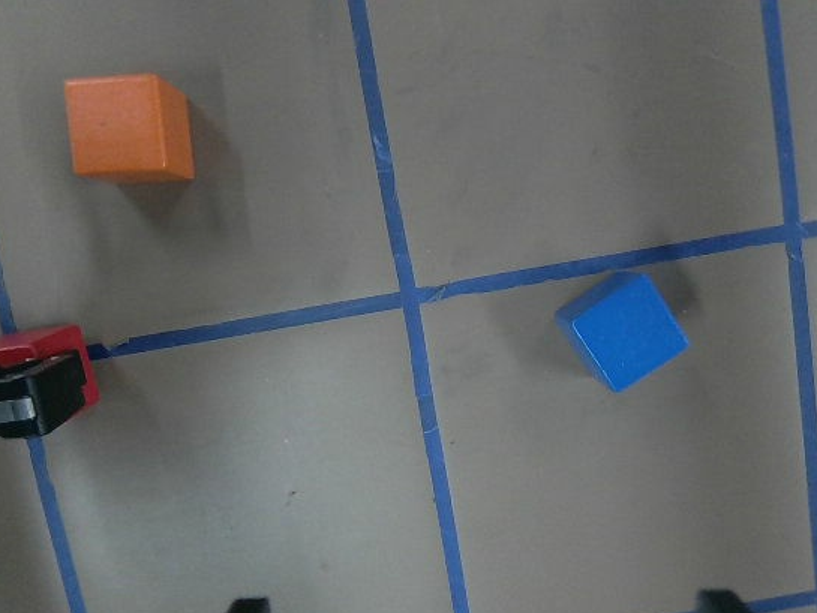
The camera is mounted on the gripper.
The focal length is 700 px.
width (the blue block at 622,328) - 0.05 m
